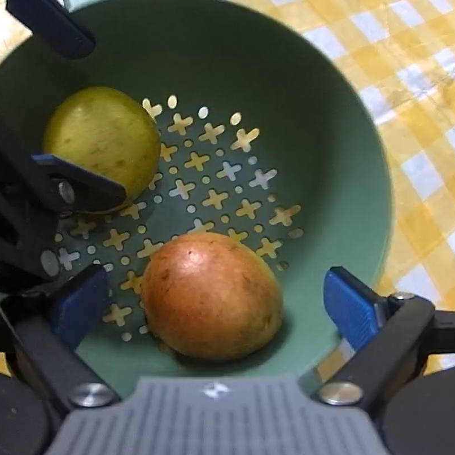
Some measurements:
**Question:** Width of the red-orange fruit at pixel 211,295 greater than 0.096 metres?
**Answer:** No

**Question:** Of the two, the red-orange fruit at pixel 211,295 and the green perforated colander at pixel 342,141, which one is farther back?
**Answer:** the green perforated colander

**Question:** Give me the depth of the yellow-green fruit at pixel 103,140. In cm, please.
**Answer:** Roughly 19.1 centimetres.

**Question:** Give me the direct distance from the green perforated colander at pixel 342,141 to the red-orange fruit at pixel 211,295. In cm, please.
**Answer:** About 10.0 centimetres, straight-line.

